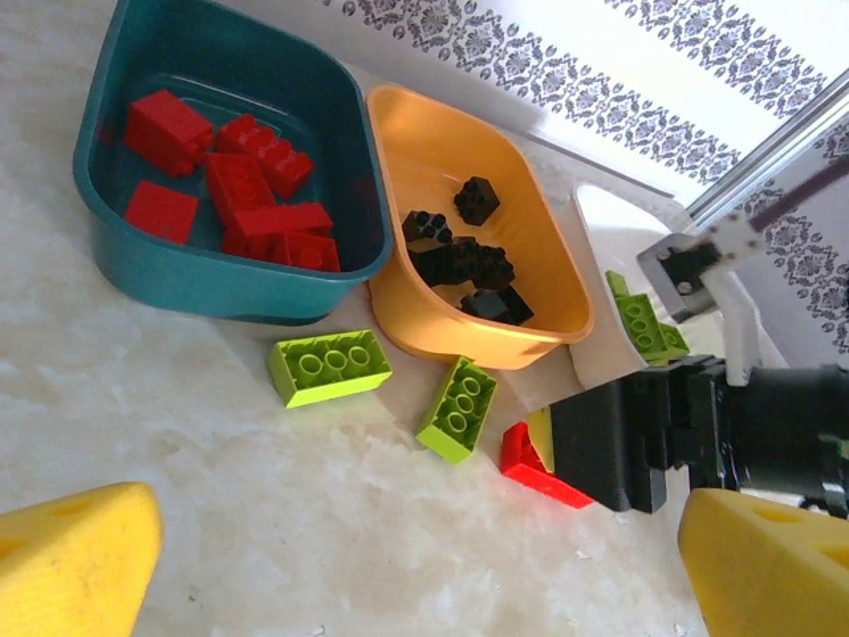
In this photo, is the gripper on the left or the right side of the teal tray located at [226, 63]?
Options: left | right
right
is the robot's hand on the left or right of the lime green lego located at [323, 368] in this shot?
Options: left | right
right
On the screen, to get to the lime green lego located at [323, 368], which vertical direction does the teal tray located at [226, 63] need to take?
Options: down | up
down
